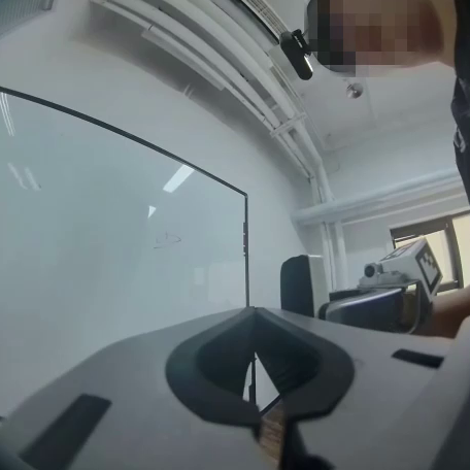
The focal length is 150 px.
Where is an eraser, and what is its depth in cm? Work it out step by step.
Position in the image: (302, 284)
Edges: (280, 286), (326, 286)
Size in pixels = 326 - 280 = 46 px
True size ~ 4.8 cm
Depth = focal length * true size / size in pixels = 150 * 4.8 / 46 = 15.7 cm
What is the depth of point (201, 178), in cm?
62.4
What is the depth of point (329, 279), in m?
1.82
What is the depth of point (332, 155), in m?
2.11
